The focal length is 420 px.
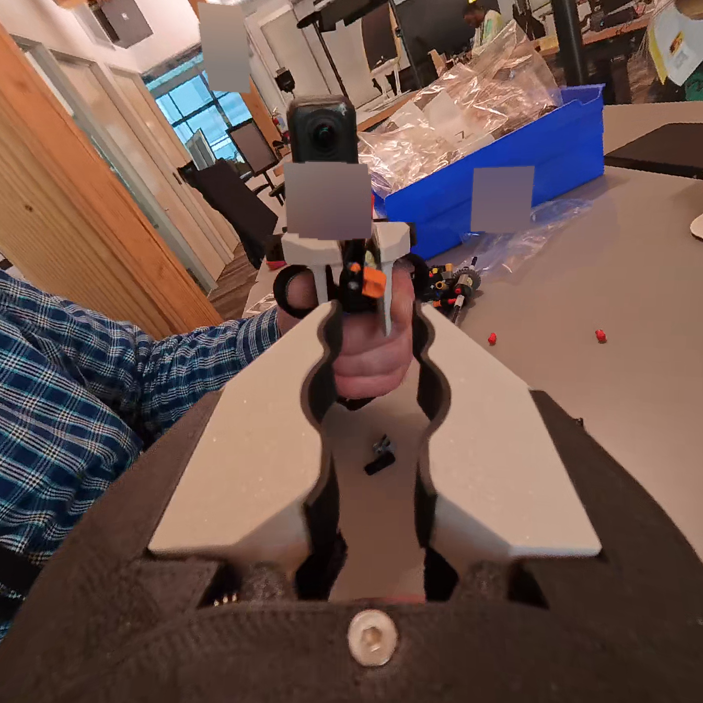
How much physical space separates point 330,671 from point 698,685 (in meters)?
0.043

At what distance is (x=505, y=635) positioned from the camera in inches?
1.93

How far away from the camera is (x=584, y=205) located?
0.469 metres

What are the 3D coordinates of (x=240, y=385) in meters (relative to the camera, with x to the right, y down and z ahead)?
(-0.025, 0.007, 0.097)

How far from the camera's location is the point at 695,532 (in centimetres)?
18.0

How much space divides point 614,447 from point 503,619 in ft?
0.729

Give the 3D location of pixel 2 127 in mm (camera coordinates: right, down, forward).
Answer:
(-511, -332, 651)

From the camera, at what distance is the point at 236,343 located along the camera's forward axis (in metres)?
0.376

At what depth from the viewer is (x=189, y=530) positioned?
67 mm

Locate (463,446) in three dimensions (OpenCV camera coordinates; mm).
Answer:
(22, 18, 79)

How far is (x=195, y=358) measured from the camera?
39.9 centimetres

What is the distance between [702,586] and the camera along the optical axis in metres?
0.056

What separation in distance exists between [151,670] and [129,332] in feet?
1.523

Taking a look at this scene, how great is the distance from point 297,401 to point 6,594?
26.0 cm

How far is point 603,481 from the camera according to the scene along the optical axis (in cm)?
7.1

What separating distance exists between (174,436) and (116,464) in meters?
0.300

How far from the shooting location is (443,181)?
50.0 cm
